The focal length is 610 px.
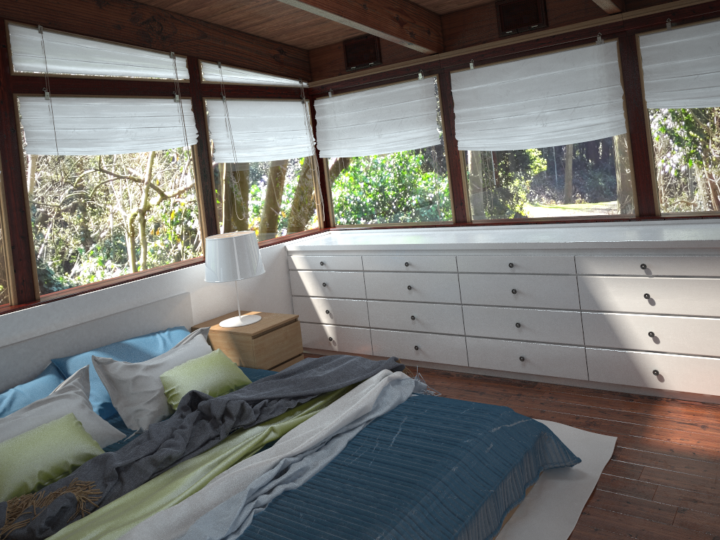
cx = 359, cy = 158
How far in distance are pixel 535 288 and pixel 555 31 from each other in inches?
69.3

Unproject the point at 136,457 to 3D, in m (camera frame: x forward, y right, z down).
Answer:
(2.43, -0.89, 1.18)

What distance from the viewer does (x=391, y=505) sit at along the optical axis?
2.12 meters

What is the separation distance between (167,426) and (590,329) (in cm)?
237

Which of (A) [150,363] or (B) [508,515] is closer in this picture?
(B) [508,515]

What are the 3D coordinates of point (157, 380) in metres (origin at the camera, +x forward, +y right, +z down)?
(3.19, -1.05, 1.16)

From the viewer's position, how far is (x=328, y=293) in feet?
15.5

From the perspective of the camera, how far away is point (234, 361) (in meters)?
3.89

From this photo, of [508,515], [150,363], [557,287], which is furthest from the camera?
[557,287]

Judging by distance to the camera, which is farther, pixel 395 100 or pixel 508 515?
pixel 395 100

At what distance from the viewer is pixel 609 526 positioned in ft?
7.68

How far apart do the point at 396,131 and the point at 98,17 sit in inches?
92.3

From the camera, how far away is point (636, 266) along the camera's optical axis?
3.41 metres

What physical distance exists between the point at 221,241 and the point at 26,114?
1.36 m

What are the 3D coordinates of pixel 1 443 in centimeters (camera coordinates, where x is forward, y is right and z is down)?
(257, -150, 119)

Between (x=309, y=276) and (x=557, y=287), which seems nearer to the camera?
(x=557, y=287)

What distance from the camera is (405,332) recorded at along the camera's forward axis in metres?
4.35

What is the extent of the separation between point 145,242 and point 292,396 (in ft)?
5.72

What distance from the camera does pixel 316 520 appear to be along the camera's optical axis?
2.08 m

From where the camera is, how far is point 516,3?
177 inches

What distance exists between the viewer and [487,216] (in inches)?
185

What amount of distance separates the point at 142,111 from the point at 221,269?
3.97ft

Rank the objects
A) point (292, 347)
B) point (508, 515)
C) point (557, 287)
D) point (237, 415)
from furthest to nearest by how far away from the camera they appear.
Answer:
point (292, 347) > point (557, 287) > point (237, 415) > point (508, 515)
